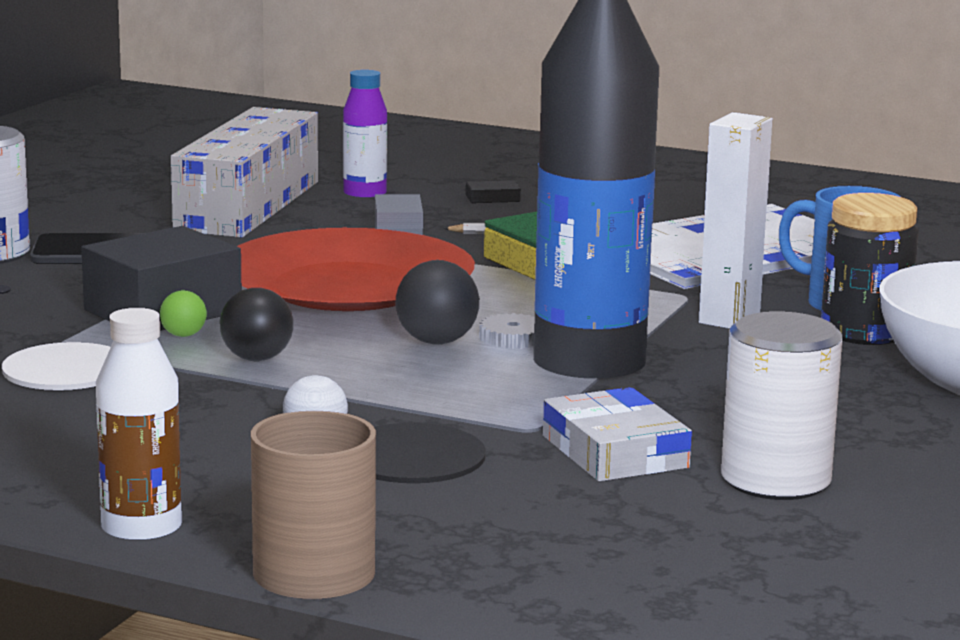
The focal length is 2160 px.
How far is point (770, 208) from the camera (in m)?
2.084
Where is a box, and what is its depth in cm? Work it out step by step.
Position in the image: (616, 434)
Endpoints: (552, 442), (684, 425)
Size in pixels = sqrt((684 - 552)^2 + (442 - 425)^2) = 133 px
True size ≈ 9.5 cm
Depth = focal length * true size / size in pixels = 2160 * 9.5 / 133 = 154.3 cm
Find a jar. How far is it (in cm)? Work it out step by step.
Position in the image: (864, 261)
Endpoints: (864, 344), (875, 193)
Size in pixels = sqrt((875 - 864)^2 + (344 - 193)^2) = 151 px
True size ≈ 12.3 cm
Depth = focal length * true size / size in pixels = 2160 * 12.3 / 151 = 175.9 cm
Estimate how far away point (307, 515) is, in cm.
126.2
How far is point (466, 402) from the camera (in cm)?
158.7
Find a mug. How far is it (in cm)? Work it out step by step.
Position in the image: (313, 503)
Endpoints: (313, 411), (313, 598)
Size in pixels = 598 - 411 = 187 px
True size ≈ 11.6 cm
Depth = focal length * true size / size in pixels = 2160 * 11.6 / 187 = 134.0 cm
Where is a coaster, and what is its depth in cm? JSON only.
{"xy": [56, 366], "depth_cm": 163.2}
